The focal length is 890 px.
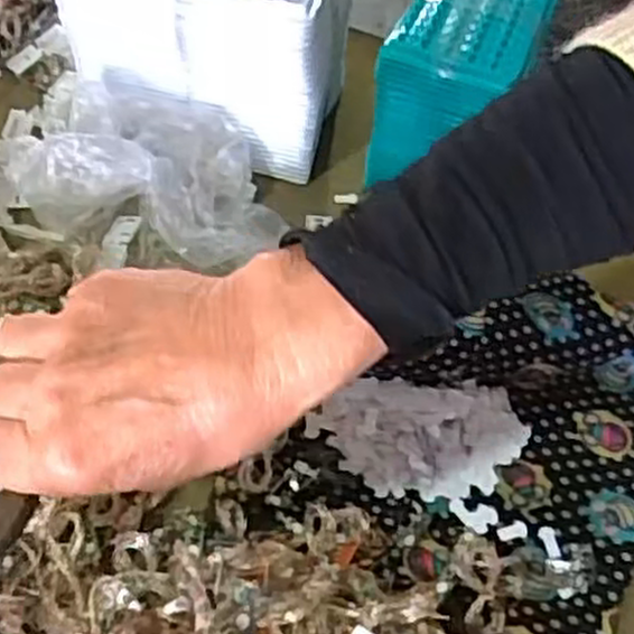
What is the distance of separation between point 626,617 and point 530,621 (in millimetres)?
55

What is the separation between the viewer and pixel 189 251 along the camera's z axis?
0.588m

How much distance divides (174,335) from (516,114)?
140 millimetres

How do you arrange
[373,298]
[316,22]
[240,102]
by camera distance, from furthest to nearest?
[240,102], [316,22], [373,298]

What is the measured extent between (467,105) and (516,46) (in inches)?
2.02

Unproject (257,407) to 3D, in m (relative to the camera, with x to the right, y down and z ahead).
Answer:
(-0.020, 0.030, 0.299)

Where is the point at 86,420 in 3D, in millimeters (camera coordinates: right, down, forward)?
(-76, 34, 295)

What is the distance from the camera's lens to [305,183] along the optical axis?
0.685 metres

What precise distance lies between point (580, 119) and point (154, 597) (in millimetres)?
335

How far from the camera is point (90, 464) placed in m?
0.296

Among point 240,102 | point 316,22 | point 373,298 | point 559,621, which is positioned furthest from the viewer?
point 240,102

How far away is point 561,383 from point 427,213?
0.317m

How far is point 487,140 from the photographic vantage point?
30.6 cm

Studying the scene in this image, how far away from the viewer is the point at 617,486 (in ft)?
1.813

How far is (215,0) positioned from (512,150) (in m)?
0.321

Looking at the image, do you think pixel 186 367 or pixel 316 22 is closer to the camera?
pixel 186 367

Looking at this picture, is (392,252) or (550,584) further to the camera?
(550,584)

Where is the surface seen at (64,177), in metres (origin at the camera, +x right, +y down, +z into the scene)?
(-0.170, -0.094, 0.585)

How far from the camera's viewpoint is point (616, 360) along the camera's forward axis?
58.6cm

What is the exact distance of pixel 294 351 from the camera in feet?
0.972

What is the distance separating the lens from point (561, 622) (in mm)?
501

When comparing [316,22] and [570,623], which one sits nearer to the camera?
[570,623]

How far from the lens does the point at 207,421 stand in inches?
11.70
